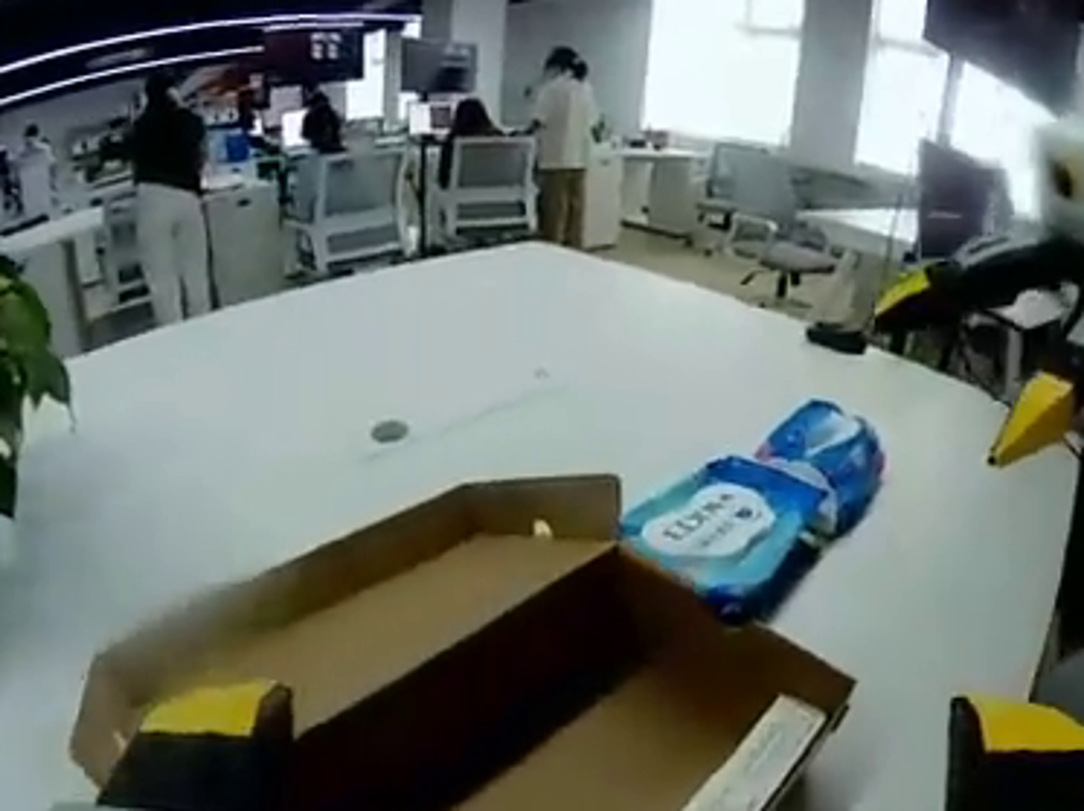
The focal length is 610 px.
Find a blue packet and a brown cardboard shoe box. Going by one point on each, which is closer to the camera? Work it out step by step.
Blue packet: at (818, 443), depth ≈ 52.6 cm
Brown cardboard shoe box: at (542, 748), depth ≈ 30.3 cm
Comparison: 30.3 < 52.6
Closer to the camera: brown cardboard shoe box
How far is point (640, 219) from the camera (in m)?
4.80
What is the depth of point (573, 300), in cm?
99.5
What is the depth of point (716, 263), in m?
4.19
